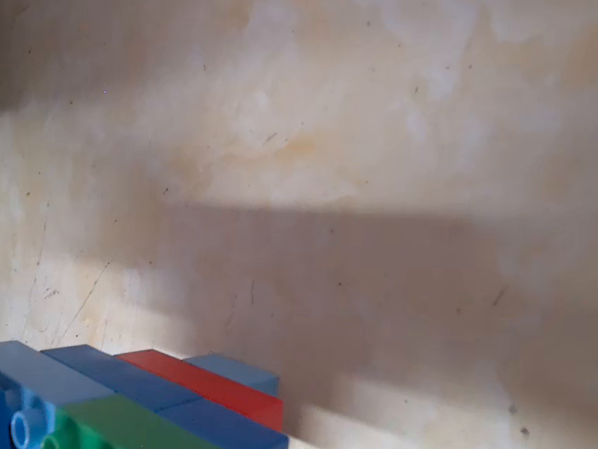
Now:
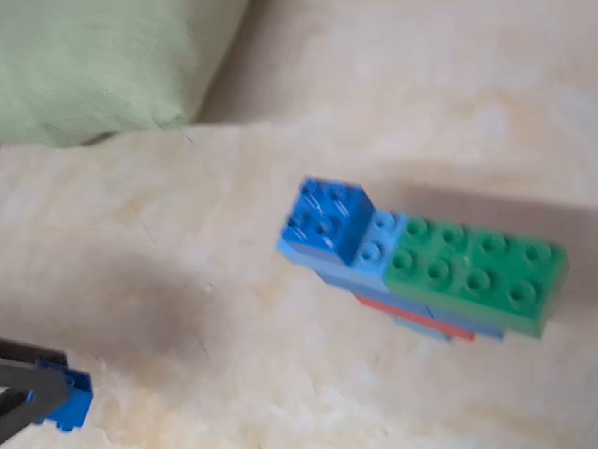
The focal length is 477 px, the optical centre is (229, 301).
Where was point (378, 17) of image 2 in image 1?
out of view
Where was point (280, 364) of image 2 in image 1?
out of view
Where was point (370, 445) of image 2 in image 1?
out of view
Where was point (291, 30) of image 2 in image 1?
out of view
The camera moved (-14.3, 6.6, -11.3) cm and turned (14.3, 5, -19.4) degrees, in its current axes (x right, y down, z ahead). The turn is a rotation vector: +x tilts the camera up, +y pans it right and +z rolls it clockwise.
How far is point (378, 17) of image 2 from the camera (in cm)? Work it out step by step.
Same point in image 1: out of view, so can't triangulate
Depth ≈ 38.2 cm
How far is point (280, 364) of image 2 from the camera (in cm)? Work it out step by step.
Same point in image 1: out of view, so can't triangulate
Depth ≈ 32.1 cm
